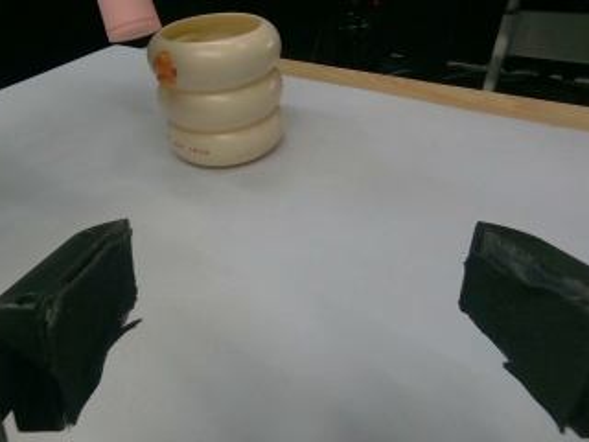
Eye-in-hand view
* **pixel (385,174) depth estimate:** 31.1 cm
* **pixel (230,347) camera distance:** 20.0 cm
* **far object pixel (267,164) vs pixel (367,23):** pixel (367,23)
